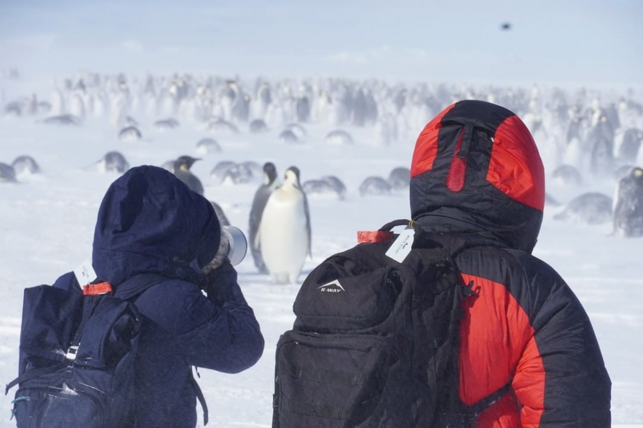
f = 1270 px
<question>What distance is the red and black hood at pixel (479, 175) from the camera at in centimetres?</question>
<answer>274</answer>
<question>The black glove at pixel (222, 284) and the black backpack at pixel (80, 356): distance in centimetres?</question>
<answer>45</answer>
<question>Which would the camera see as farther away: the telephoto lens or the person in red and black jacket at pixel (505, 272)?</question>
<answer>telephoto lens</answer>
